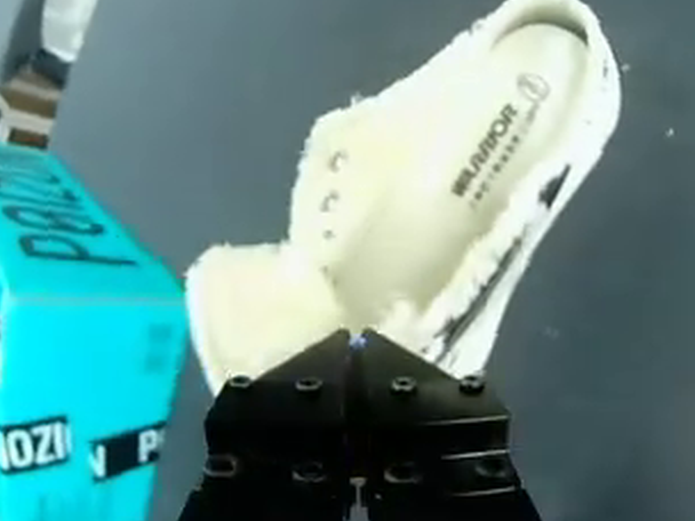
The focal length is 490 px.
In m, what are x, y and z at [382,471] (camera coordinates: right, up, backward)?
(0.006, -0.036, -0.076)

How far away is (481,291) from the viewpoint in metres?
0.147

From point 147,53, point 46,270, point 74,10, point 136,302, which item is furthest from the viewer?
point 74,10

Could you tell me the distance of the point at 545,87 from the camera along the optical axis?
171 mm

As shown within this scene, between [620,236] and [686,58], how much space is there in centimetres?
9.8

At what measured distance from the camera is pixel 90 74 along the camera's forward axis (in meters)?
0.518

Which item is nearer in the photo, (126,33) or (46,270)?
(46,270)

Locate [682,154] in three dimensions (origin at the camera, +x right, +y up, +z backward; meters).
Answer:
(0.161, 0.043, -0.188)

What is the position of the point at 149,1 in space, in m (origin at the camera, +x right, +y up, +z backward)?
(-0.224, 0.278, -0.448)

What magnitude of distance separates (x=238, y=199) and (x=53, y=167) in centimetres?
32.4

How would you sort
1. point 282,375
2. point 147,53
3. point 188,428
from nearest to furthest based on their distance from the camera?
point 282,375
point 188,428
point 147,53

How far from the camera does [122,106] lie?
459 millimetres

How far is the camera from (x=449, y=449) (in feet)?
0.263

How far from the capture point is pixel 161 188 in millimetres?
406

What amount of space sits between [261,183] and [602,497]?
0.964 feet

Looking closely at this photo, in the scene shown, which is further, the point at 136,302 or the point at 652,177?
the point at 136,302

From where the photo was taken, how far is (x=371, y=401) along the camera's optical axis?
0.088 m

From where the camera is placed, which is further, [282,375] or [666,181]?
[666,181]

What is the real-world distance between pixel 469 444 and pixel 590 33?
0.562ft

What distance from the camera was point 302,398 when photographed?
8.7 cm

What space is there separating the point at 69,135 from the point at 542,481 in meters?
0.617

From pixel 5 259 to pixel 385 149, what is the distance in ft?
0.877

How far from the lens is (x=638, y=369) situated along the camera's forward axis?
201 mm
